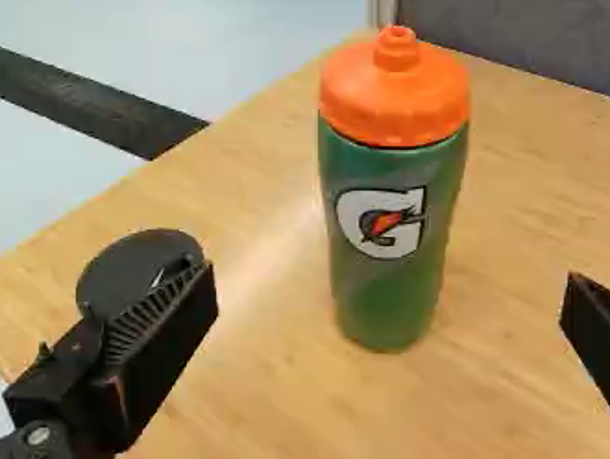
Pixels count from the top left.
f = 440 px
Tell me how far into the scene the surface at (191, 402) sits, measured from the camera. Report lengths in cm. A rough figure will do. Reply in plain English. Along the camera's viewing axis, the surface at (191, 402) is 32 centimetres out.
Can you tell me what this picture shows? A green Gatorade bottle with an orange lid stands on a wooden table, with the black fingers of a gripper at either side of the view.
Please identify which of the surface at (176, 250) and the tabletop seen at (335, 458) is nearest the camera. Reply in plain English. Comparing the surface at (176, 250) and the tabletop seen at (335, 458), the smaller distance from the camera belongs to the tabletop seen at (335, 458).
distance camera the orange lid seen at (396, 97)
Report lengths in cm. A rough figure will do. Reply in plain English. The distance between the camera and the orange lid seen at (396, 97) comes out to 17 centimetres.
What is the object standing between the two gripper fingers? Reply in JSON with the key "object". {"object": "Gatorade squeeze bottle"}
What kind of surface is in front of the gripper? A light wooden tabletop
